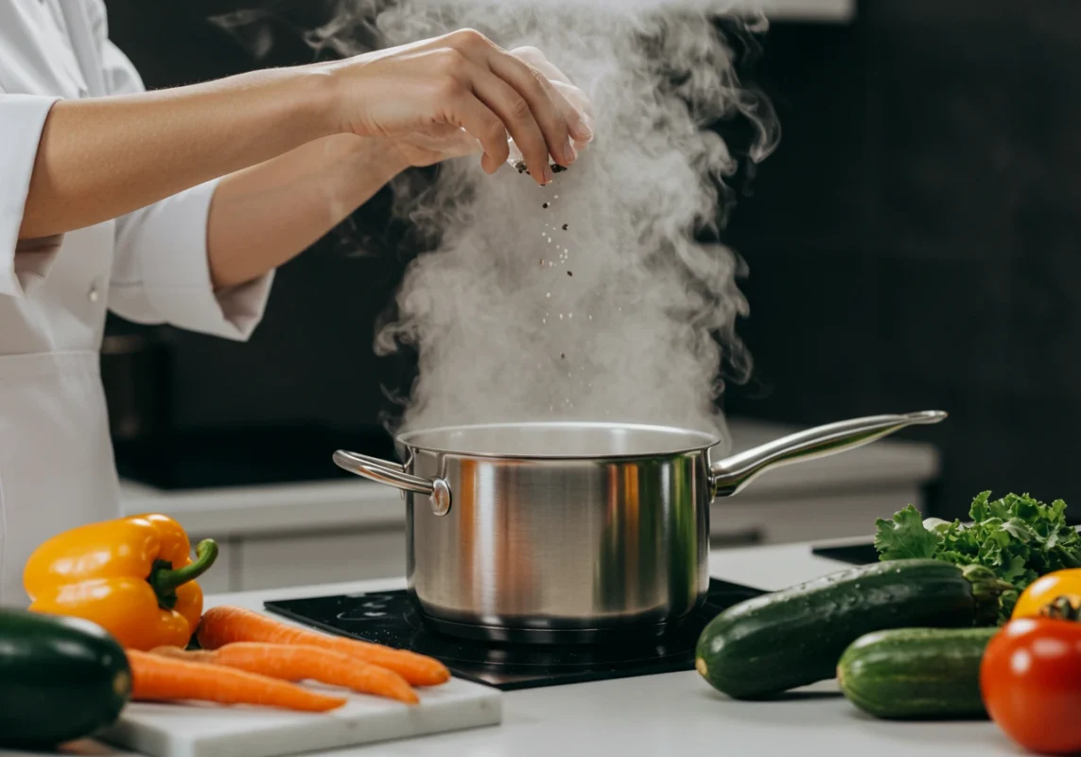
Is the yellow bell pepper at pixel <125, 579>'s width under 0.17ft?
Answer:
No
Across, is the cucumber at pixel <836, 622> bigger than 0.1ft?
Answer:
Yes
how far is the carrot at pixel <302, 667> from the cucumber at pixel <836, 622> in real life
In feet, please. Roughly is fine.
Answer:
About 1ft
